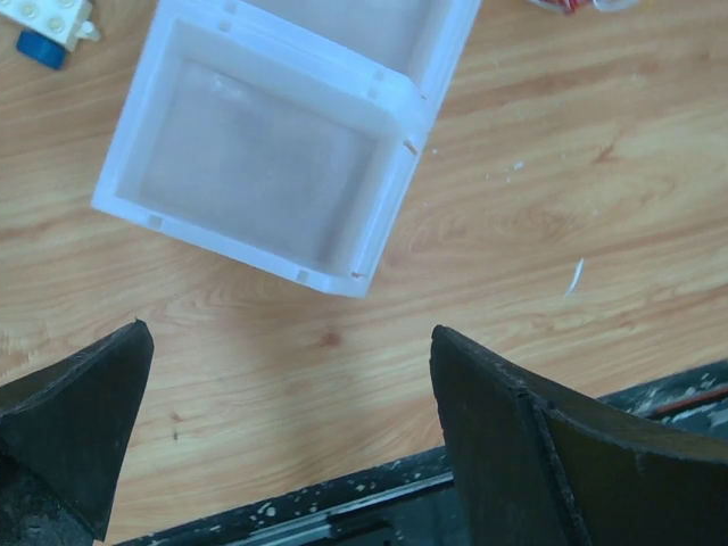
Depth reading at the white divided tray seen at x=288, y=90? (in inches) About 12.3 inches.
